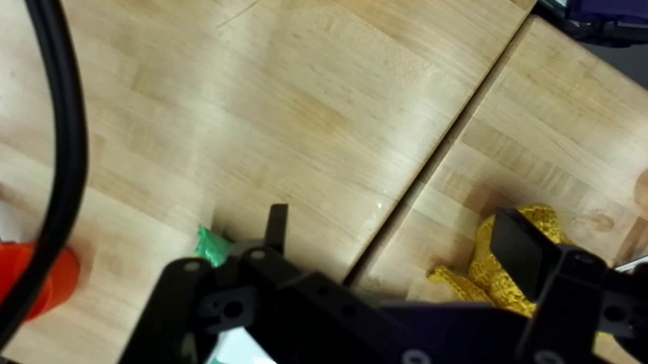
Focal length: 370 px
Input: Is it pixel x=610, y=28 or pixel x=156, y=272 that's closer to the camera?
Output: That would be pixel x=156, y=272.
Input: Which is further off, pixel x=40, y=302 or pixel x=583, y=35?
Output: The more distant is pixel x=583, y=35.
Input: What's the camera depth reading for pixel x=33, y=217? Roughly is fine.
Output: I'd say 36 centimeters.
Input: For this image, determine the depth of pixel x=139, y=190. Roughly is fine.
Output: I'd say 35 centimeters.
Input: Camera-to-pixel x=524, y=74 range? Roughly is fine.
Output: Somewhere near 34 centimeters.
